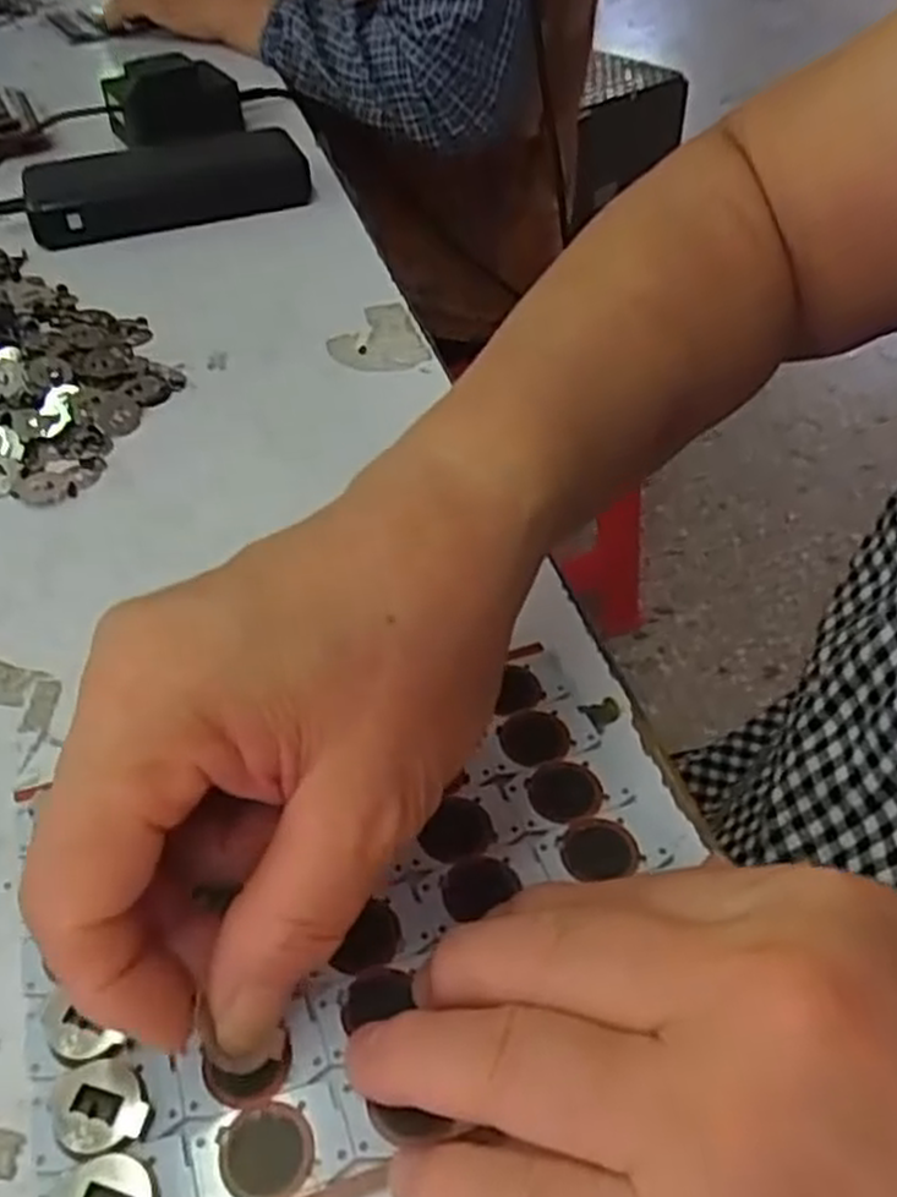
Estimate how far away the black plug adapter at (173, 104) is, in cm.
60.9
